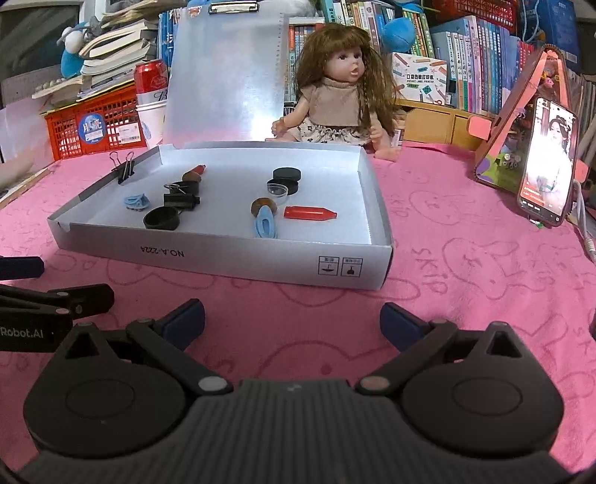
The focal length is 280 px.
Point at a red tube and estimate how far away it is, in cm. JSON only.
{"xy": [317, 214], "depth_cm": 24.3}
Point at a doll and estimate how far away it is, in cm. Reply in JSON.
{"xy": [344, 83], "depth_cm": 39.7}
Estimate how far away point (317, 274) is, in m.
0.171
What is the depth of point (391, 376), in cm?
5.9
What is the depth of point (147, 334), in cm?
7.5
